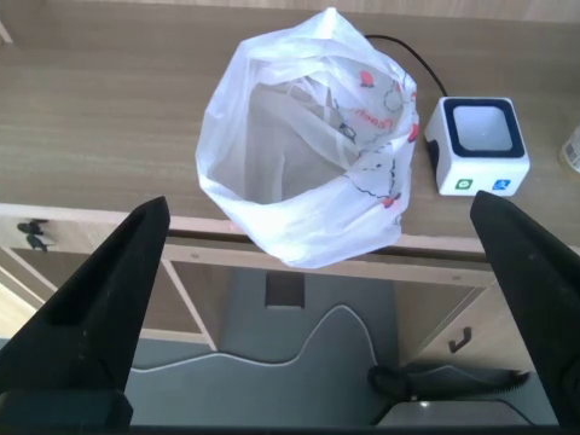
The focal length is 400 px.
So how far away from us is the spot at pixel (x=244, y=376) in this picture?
1.032 meters
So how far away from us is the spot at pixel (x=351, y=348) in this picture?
1.073 meters
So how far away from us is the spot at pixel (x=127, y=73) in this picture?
0.621 meters
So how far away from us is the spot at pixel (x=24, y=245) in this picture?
0.588 meters
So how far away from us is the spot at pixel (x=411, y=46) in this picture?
0.674 meters
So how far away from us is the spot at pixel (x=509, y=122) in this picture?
0.485 meters
